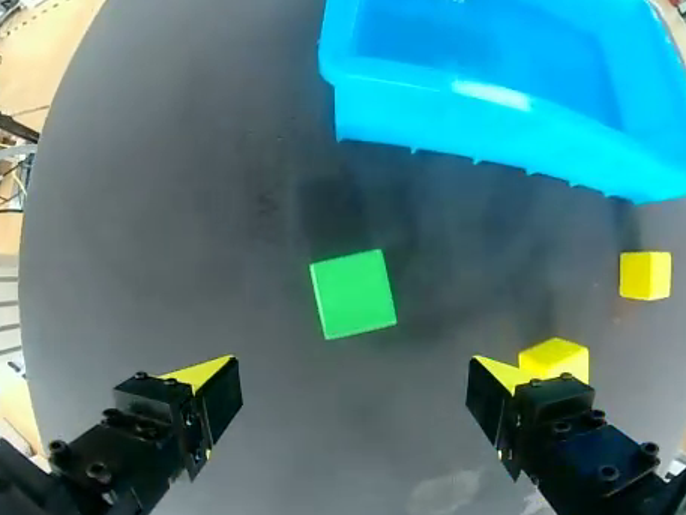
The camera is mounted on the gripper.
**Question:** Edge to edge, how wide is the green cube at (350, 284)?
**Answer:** Edge to edge, the green cube at (350, 284) spans 2.9 centimeters.

